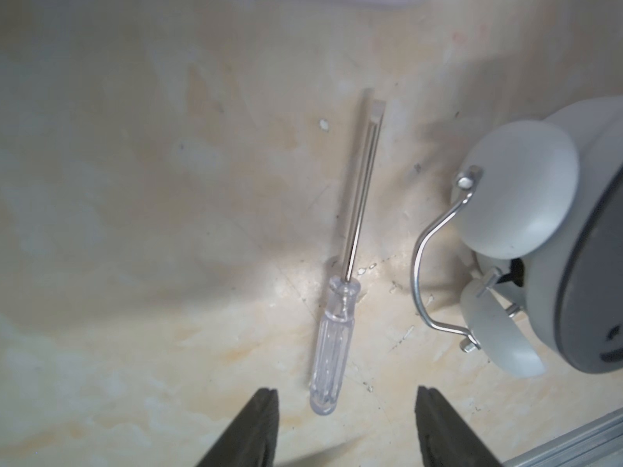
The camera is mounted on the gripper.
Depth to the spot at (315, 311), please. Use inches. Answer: 5.1 in
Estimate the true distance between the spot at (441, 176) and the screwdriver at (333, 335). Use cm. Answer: 8.7 cm
